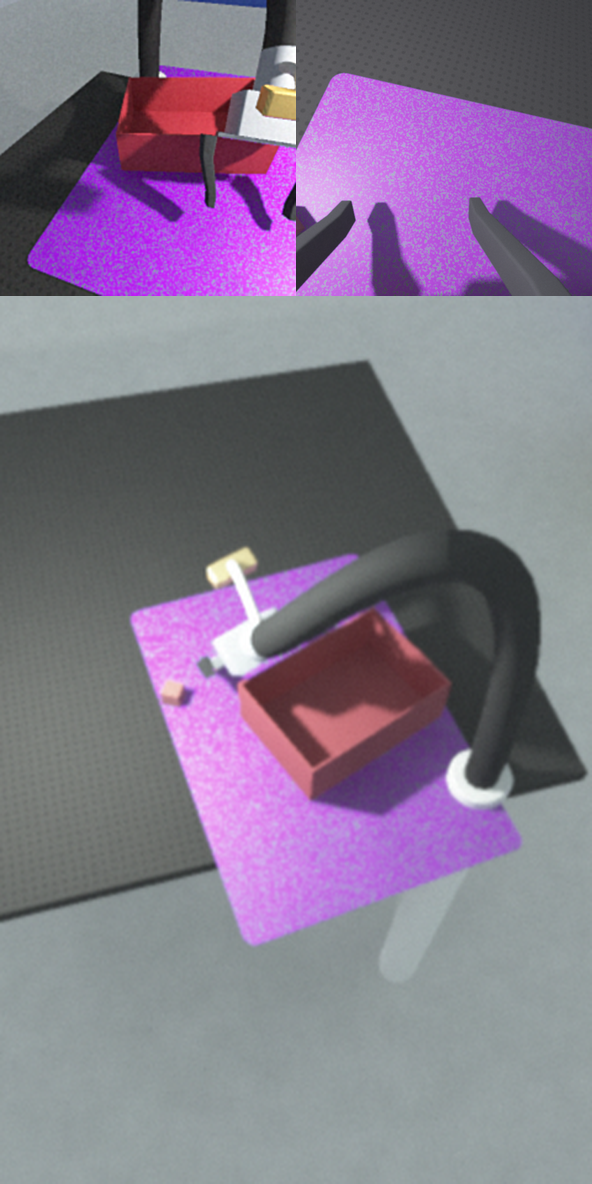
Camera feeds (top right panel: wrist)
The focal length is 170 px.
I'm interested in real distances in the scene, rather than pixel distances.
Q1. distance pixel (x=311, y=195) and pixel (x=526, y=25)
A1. 412 mm

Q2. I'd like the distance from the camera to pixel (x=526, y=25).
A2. 314 mm

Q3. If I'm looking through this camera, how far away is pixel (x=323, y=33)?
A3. 237 mm

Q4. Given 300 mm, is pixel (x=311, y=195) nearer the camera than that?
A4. yes

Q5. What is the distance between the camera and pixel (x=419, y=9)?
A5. 285 mm

